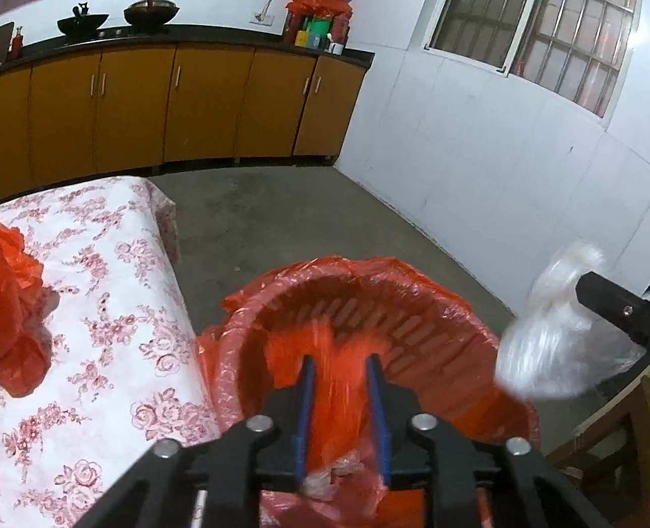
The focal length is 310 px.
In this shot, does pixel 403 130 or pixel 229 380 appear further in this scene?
pixel 403 130

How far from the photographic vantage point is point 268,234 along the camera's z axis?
1.260m

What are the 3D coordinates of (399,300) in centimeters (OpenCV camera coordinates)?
(8.1, 4.0, 33.1)

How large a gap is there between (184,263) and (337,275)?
2.802 feet

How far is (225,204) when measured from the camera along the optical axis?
137.1 centimetres

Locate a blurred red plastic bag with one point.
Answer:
[337, 363]

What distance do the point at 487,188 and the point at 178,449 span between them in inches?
59.33

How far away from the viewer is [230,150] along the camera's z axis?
5.385 ft

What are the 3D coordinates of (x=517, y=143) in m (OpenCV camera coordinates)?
(0.839, -0.554, 1.109)

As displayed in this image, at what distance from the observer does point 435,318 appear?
32.5 centimetres

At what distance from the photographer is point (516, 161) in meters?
1.132

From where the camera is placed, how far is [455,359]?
31.7 centimetres

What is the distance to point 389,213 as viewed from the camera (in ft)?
5.673

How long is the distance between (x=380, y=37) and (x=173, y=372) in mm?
2103

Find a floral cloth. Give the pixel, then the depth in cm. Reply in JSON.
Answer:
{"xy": [106, 312], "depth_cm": 19.8}

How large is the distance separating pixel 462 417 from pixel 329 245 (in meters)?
1.057

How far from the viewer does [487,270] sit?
134.6 centimetres

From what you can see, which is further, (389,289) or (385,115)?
(385,115)

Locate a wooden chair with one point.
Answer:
[646, 438]

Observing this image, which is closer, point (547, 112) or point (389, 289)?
point (389, 289)
